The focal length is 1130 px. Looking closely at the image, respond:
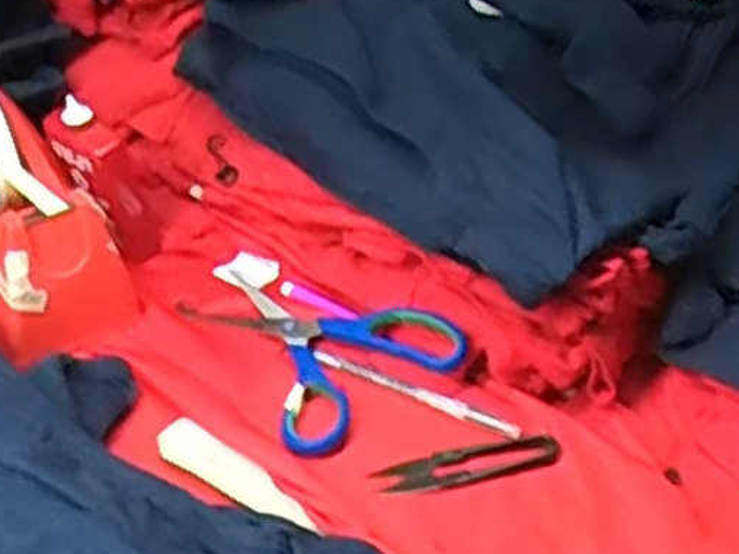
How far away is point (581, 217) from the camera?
60.1 cm

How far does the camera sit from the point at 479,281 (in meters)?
0.630

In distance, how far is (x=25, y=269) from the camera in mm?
649

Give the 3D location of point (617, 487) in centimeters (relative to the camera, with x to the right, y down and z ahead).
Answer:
(12.9, 11.0, 58.2)

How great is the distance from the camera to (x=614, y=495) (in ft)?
1.898

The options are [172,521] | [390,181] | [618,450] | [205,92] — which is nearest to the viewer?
[172,521]

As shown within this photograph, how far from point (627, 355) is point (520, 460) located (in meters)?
0.097

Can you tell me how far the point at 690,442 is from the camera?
0.628 m

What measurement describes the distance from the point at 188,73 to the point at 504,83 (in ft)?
0.744

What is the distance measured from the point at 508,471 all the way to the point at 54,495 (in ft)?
0.735

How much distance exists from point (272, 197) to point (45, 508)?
312mm

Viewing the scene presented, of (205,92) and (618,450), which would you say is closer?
(618,450)

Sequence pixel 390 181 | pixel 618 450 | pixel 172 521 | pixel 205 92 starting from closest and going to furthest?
pixel 172 521 → pixel 618 450 → pixel 390 181 → pixel 205 92

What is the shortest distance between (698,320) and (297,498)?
0.249 m

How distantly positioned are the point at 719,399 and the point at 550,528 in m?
0.138

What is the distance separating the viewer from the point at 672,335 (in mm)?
643

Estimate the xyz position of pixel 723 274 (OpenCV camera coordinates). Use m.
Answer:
(0.207, -0.002, 0.649)

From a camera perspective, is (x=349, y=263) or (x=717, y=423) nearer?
(x=717, y=423)

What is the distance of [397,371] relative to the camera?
0.650m

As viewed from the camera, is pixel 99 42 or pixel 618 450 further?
pixel 99 42

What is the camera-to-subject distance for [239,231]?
78.0 centimetres

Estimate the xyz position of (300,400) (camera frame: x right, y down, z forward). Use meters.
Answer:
(-0.038, 0.068, 0.635)

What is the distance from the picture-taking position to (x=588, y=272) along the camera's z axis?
1.974 ft
